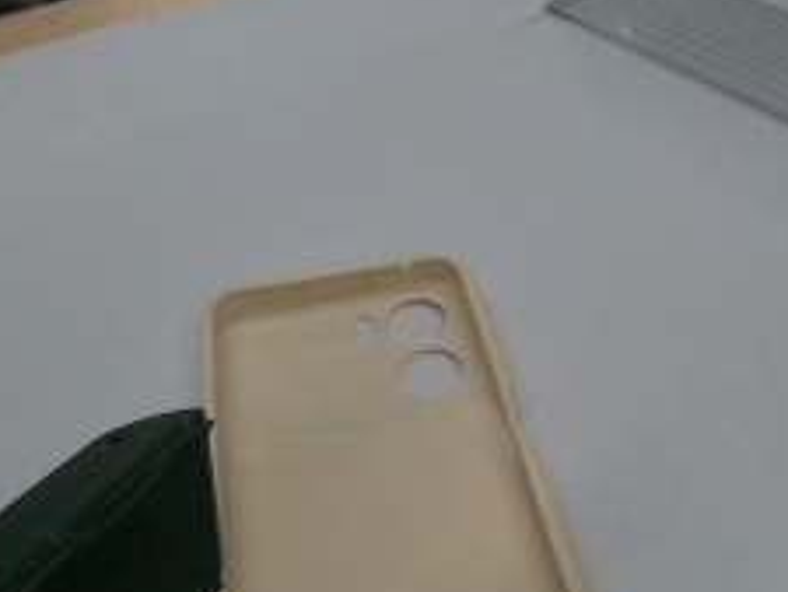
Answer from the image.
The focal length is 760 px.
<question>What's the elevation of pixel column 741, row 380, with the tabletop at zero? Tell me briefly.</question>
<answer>Its height is 0 mm.</answer>
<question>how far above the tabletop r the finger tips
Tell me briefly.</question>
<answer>The drop is 74 mm.</answer>
